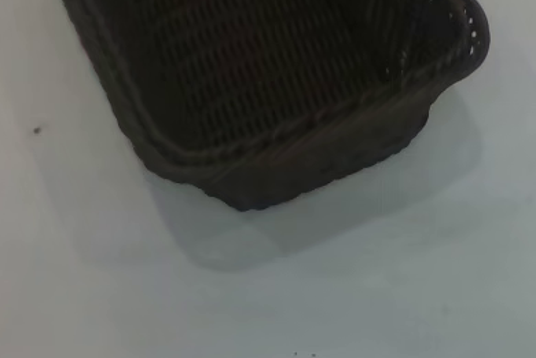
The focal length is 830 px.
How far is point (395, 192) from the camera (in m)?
0.513
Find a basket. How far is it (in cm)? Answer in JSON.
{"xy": [275, 46], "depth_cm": 54.2}
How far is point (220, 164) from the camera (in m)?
0.390
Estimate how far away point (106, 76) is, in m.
0.423
